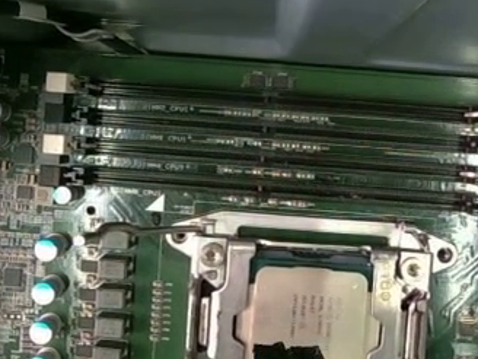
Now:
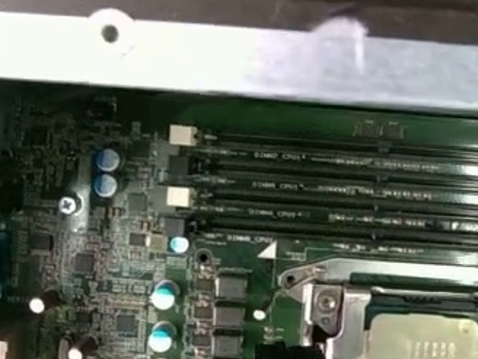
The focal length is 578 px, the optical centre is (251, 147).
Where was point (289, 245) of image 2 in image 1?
[177, 199]
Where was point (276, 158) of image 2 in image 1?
[163, 110]
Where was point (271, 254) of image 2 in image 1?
[159, 207]
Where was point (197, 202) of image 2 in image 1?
[76, 151]
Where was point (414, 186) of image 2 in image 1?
[303, 137]
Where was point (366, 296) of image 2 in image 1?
[251, 249]
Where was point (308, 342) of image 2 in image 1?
[193, 296]
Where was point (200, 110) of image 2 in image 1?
[87, 62]
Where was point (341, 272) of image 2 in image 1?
[229, 225]
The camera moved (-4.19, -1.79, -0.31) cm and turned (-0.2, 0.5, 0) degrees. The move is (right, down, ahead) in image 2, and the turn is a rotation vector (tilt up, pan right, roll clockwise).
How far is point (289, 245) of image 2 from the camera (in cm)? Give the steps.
Match in image 1: (177, 199)
Lens distortion: small
Corrected for the turn = (177, 199) rotated by (0.2, -0.5, 0) degrees = (172, 197)
Disparity in x = 172 - 289 = -117 px
Pixels from centre = 172 - 251 = -79 px
Depth = (focal length * move right - pixels from centre * move ahead) / disparity = (578 * (-4.19) - (-79) * (-0.31)) / (-117) = (-2421.82 - 24.49) / (-117) = -2446.31 / (-117) = 20.9 cm
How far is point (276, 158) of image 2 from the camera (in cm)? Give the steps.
Match in image 1: (163, 110)
Lens distortion: small
Corrected for the turn = (163, 110) rotated by (0.2, -0.5, 0) degrees = (158, 108)
Disparity in x = 158 - 276 = -118 px
Pixels from centre = 158 - 251 = -93 px
Depth = (focal length * move right - pixels from centre * move ahead) / disparity = (578 * (-4.19) - (-93) * (-0.31)) / (-118) = (-2421.82 - 28.83) / (-118) = -2450.65 / (-118) = 20.8 cm
